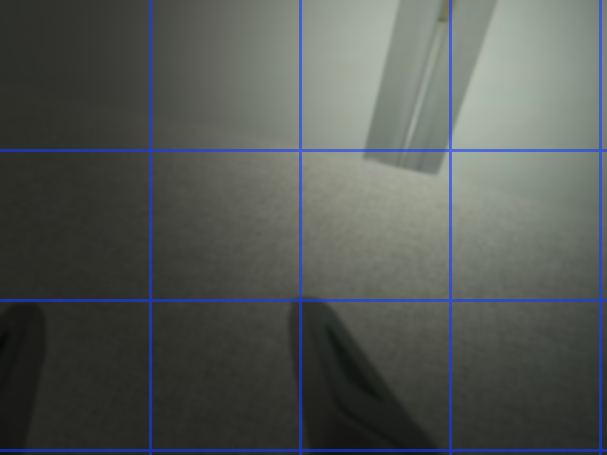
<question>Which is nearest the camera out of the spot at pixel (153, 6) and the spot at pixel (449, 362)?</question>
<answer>the spot at pixel (449, 362)</answer>
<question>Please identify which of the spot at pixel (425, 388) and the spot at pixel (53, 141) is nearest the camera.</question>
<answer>the spot at pixel (425, 388)</answer>
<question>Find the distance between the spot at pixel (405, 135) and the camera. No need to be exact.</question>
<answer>~645 millimeters</answer>
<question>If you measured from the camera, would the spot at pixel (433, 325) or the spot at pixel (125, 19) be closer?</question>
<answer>the spot at pixel (433, 325)</answer>
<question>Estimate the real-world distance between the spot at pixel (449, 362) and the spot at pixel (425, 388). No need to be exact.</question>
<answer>~16 millimeters</answer>
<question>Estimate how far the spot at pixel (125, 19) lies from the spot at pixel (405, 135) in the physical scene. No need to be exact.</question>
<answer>~318 millimeters</answer>
